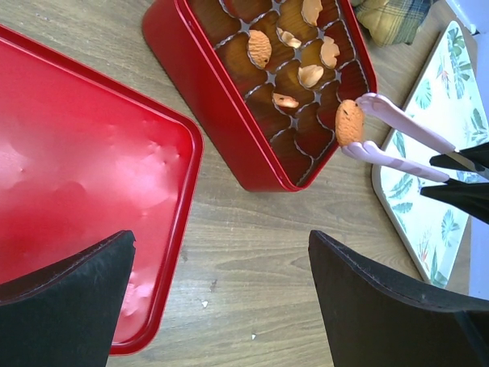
Q1. the red box located at [259, 153] or the cookie located at [349, 113] closer to fingers
A1. red box

